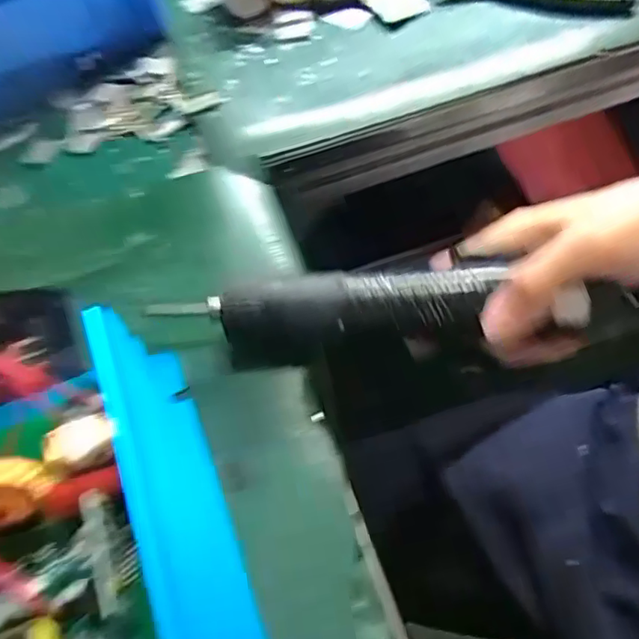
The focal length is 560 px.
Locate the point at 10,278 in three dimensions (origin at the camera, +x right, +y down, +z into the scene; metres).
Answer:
(-0.183, -0.024, 0.332)

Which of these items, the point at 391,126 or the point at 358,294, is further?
the point at 391,126

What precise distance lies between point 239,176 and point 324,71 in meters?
0.119

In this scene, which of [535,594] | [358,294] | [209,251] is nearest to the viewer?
[358,294]

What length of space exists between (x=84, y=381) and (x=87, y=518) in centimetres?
7.2

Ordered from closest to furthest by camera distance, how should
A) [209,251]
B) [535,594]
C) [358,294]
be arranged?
[358,294]
[209,251]
[535,594]

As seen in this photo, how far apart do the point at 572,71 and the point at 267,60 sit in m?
0.219

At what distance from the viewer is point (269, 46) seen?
427 millimetres

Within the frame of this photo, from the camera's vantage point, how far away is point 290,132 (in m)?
0.401

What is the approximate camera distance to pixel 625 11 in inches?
16.15

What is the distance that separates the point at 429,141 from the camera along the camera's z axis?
40.8cm

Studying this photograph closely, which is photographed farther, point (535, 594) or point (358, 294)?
point (535, 594)

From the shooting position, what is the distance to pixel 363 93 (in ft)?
1.343

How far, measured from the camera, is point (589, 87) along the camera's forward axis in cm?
41.8

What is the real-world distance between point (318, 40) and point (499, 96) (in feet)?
0.476

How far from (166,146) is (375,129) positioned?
0.471 feet

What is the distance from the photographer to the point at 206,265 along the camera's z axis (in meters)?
0.336

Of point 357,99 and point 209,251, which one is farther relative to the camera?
point 357,99

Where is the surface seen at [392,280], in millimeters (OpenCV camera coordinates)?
(37, -19, 283)

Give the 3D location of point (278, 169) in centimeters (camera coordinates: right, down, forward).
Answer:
(-2.7, -10.0, 37.4)

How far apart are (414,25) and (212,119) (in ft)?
0.572

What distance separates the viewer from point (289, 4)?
1.457ft

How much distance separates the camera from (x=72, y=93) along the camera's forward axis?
41.3cm
